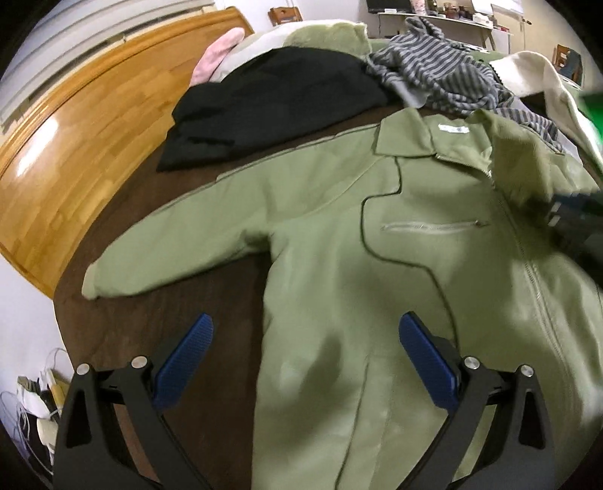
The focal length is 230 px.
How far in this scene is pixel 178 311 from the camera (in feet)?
0.773

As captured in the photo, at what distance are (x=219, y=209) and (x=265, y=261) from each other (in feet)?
0.383

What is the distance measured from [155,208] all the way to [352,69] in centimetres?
51.9

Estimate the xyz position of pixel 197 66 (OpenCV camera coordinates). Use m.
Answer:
(-0.354, -0.618, 0.532)

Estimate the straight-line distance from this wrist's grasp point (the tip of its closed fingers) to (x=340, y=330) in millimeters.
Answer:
58

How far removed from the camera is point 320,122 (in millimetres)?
396

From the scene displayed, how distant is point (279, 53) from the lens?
0.430 m

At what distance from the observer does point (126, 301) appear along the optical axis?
264mm

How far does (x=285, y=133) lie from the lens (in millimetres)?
394

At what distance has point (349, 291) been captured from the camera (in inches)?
7.51

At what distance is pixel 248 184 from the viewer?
0.327 meters

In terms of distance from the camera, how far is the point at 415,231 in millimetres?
215

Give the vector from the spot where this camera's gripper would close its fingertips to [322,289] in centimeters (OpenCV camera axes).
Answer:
(1.6, -0.2, 6.0)

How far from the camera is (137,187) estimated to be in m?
0.492

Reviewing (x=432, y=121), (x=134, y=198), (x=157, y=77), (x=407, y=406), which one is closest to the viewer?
(x=407, y=406)

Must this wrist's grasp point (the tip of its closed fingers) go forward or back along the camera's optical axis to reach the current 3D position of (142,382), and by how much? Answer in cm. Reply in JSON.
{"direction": "back", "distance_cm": 7.8}

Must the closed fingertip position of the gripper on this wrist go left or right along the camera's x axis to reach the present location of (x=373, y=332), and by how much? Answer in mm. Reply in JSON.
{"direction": "right", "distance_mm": 56}

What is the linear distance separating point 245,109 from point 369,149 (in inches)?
12.95

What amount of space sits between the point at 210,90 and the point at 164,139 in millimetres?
329

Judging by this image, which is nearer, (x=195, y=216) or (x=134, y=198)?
(x=195, y=216)

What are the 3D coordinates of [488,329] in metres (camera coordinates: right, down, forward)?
(0.152, 0.065, 0.137)

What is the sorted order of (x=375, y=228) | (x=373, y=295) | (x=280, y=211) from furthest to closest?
(x=280, y=211), (x=375, y=228), (x=373, y=295)

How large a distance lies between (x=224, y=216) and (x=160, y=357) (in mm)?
247

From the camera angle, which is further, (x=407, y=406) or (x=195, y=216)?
(x=195, y=216)

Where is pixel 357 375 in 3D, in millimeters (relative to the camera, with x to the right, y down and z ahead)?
(40, 94, 152)

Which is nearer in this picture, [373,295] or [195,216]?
[373,295]

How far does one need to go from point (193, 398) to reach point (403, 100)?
0.600 meters
